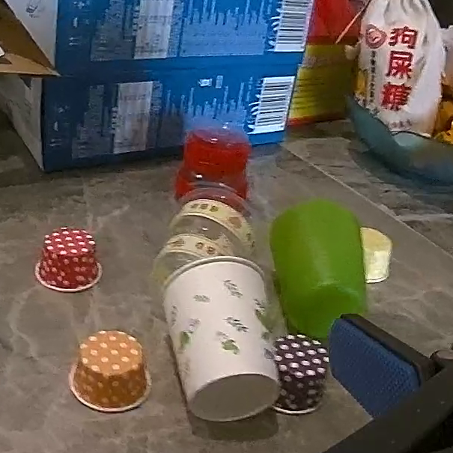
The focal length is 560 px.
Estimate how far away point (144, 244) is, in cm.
46.4
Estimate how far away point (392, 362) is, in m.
0.108
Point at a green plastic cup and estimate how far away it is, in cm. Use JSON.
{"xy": [316, 267], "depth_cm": 36.8}
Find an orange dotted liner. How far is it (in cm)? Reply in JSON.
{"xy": [109, 370], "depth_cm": 30.3}
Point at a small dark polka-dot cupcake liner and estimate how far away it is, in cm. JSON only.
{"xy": [299, 372], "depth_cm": 30.9}
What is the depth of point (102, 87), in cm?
52.7
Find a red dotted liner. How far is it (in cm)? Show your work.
Position in the image: (70, 257)
Edge pixels: (64, 292), (76, 228)
Apparent span = sqrt((76 - 64)**2 + (292 - 228)**2) = 65 px
Real span ~ 4.8 cm
Depth = focal length * real span / apparent span = 560 * 4.8 / 65 = 41.4 cm
